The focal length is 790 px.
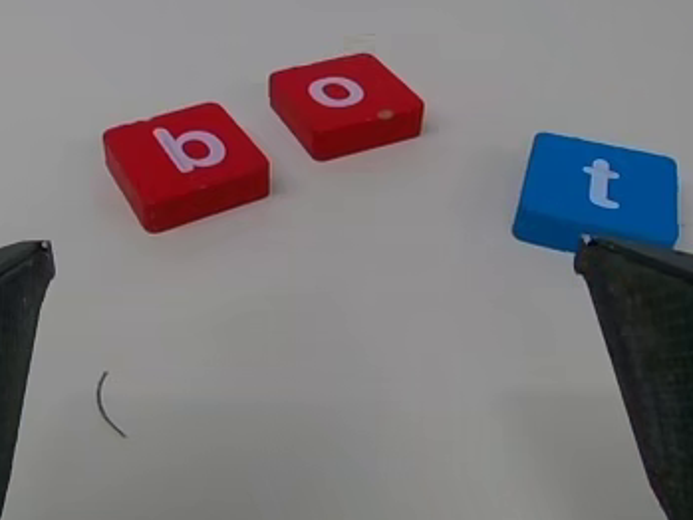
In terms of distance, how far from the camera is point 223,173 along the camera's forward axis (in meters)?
0.18

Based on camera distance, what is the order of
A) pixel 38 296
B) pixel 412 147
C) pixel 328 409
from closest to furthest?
pixel 38 296 → pixel 328 409 → pixel 412 147

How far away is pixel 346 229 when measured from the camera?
179mm

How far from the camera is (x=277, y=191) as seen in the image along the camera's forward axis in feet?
0.61

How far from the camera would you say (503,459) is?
0.13 meters

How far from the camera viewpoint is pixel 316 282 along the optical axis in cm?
16.6

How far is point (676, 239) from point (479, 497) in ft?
0.25

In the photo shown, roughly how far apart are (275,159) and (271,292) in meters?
0.04

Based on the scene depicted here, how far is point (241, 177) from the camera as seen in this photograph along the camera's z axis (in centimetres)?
17.7

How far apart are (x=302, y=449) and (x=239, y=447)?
1.1 cm

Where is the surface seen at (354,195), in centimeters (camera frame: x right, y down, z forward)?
(0.2, -1.5, 18.8)

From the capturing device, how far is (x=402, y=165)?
0.647ft

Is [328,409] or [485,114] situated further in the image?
[485,114]

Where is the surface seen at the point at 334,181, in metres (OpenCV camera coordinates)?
(-0.003, -0.019, 0.191)

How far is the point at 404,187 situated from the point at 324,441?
0.246 feet

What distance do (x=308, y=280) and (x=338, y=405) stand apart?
0.03m

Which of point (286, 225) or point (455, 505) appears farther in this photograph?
point (286, 225)

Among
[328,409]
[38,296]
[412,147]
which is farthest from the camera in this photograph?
[412,147]

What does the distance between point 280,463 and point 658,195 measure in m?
0.10

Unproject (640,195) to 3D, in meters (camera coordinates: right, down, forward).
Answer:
(0.064, -0.015, 0.182)

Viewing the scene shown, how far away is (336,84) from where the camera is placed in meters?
0.21

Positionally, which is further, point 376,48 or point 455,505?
point 376,48

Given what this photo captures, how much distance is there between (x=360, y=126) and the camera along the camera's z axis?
19.7 cm
